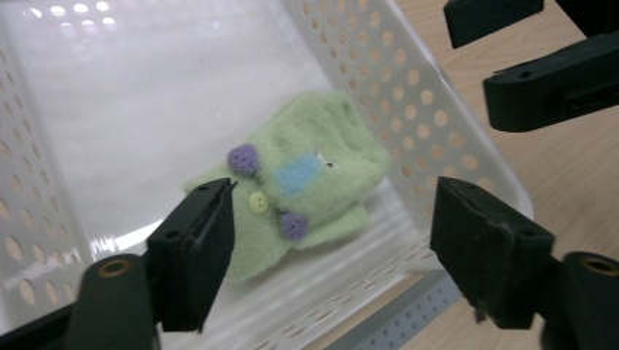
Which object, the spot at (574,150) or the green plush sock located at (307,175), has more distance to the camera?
spot at (574,150)
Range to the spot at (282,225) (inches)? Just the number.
6.5
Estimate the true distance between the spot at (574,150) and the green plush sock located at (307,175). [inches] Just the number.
12.5
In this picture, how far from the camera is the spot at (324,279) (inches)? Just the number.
7.8
